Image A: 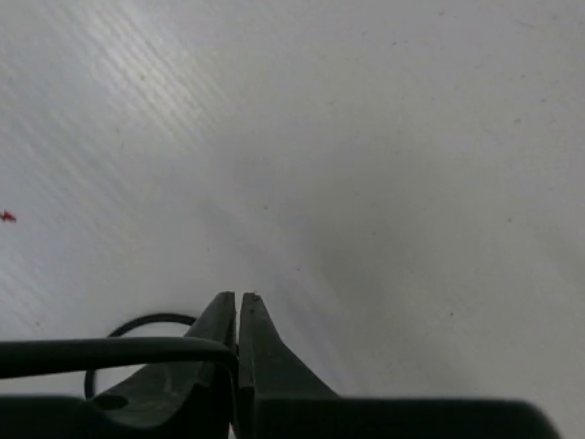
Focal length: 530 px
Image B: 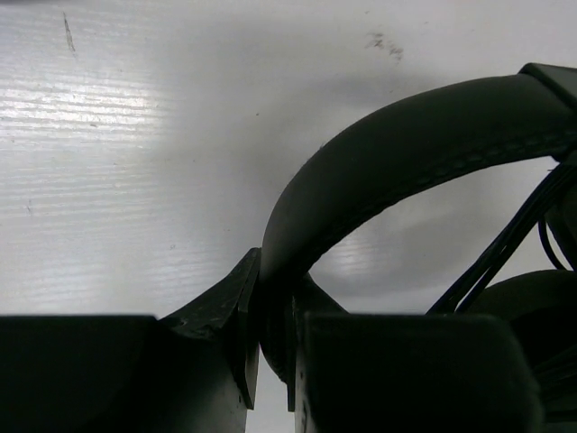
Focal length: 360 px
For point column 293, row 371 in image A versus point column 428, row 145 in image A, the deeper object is point column 428, row 145 in image A.
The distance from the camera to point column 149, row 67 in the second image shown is 185 millimetres.
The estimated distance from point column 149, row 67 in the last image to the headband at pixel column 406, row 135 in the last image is 156 millimetres.
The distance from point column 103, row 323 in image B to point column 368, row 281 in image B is 252 millimetres.
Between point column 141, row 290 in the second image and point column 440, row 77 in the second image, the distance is 239 millimetres.
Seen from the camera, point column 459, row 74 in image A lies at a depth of 191 millimetres.
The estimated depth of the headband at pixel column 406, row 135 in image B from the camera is 83 millimetres.
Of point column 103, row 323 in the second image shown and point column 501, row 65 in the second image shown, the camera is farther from point column 501, row 65 in the second image shown.
